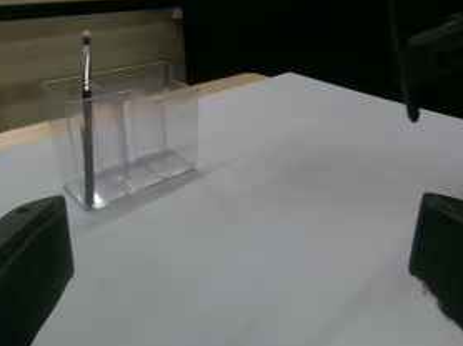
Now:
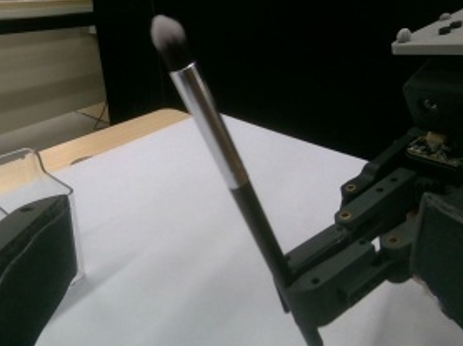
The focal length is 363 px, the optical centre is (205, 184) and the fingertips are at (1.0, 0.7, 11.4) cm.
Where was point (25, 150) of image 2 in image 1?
[164, 63]
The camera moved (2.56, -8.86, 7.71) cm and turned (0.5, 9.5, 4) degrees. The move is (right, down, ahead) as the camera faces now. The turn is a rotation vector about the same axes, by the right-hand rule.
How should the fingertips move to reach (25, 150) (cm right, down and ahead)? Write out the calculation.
In image 1: (164, 63)
Lens distortion: small
Corrected for the turn = (164, 63) rotated by (-0.5, -9.5, -4) degrees = (93, 68)
Shift in y = 68 - 150 = -82 px
Pixels from centre = 68 - 184 = -116 px
Depth = (focal length * move down - pixels from centre * move ahead) / shift = (363 * (-8.86) - (-116) * 7.71) / (-82) = (-3216.18 - (-894.36)) / (-82) = -2321.82 / (-82) = 28.3 cm
Right of the camera = (x - centre x) * depth / focal length = (25 - 205) * 28.3 / 363 = -14.0 cm
Down from the camera = (y - centre y) * depth / focal length = (150 - 184) * 28.3 / 363 = -2.7 cm
From the fingertips = (right, down, depth) - fingertips = (-14.0, -2.7, 28.3) - (1.0, 0.7, 11.4) = (-15.0, -3.4, 16.9) cm
Would closing now pinch that exact spot? no
